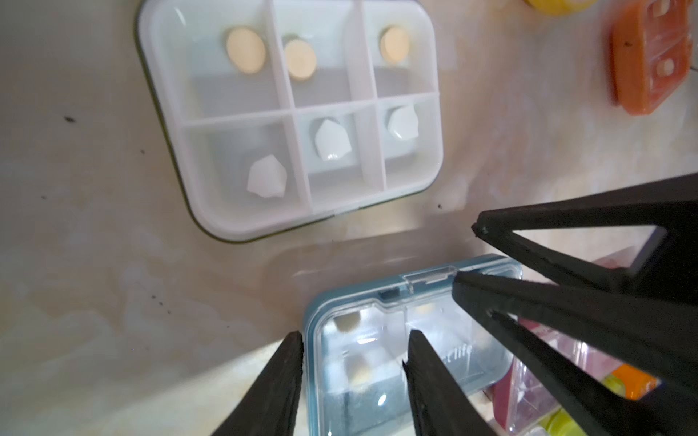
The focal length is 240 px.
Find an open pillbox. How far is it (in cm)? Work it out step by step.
Position in the image: (295, 112)
Endpoints: (163, 123), (439, 103)
Size in the image = √((439 − 163)² + (123 − 103)²) = 277 px
Actual size ≈ 9.3 cm
Distance = focal length × actual size / size in the image = 240 × 9.3 / 277 = 8.1 cm
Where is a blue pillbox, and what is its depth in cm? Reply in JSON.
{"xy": [377, 359], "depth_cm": 11.0}
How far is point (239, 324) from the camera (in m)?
0.094
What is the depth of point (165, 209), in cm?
7.9
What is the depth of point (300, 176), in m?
0.083
